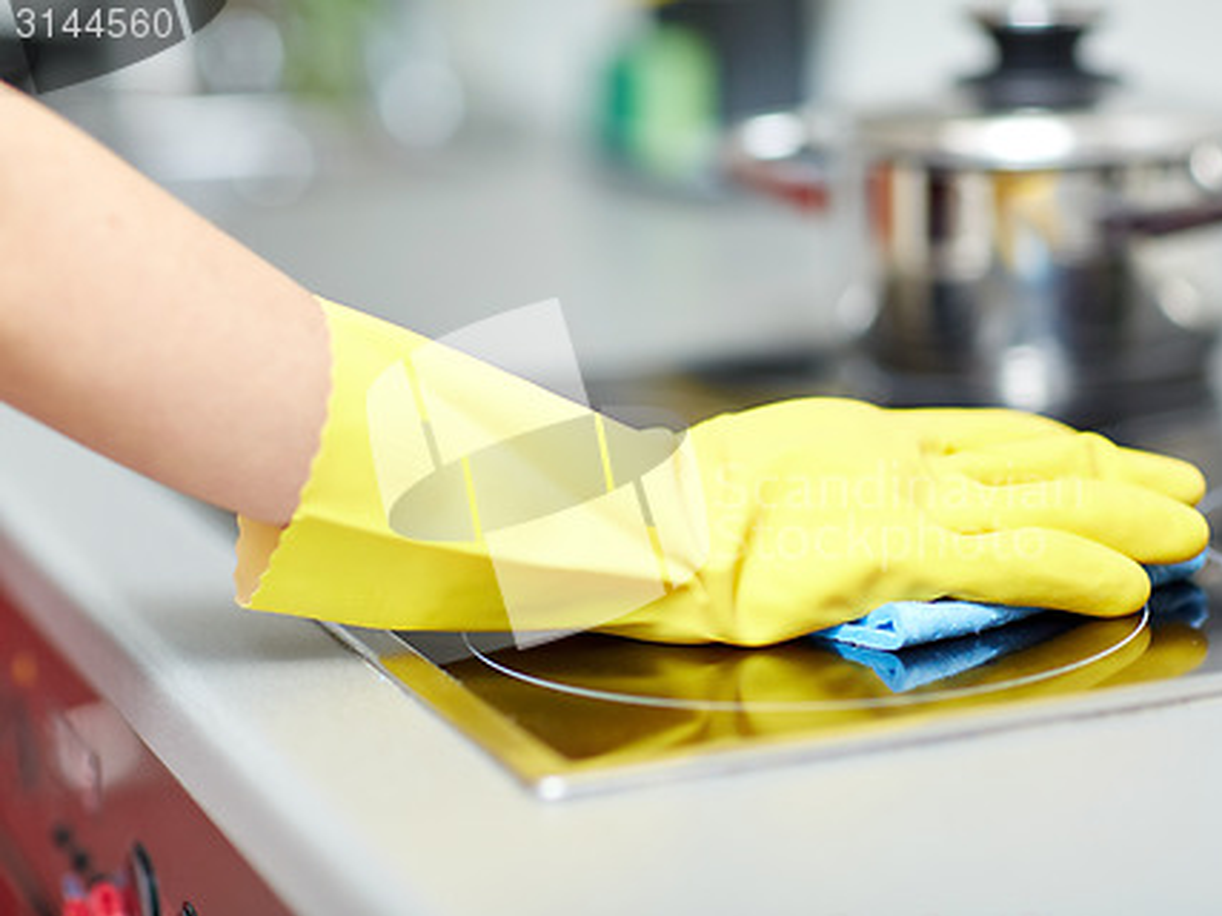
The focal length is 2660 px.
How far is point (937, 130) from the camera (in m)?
1.060
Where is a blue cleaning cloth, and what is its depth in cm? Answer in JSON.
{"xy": [957, 616], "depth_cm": 78.4}
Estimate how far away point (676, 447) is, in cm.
81.5
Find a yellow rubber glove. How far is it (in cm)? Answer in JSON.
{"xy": [693, 513], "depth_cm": 79.1}
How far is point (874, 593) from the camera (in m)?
0.778
